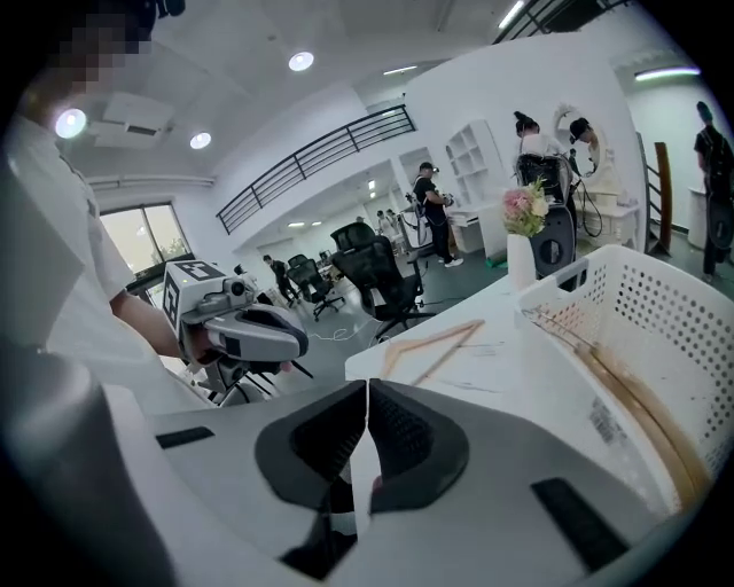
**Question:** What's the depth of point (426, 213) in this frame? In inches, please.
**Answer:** I'd estimate 94.5 in.

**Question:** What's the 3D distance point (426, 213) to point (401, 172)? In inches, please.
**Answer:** ~83.8 in

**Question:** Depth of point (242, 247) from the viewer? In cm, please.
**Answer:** The depth is 458.4 cm.

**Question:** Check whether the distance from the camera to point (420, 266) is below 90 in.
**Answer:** nope

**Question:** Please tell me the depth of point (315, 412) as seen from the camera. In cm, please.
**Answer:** Maybe 6.4 cm.

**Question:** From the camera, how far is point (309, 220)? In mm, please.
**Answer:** Point (309, 220) sits about 4832 mm away.

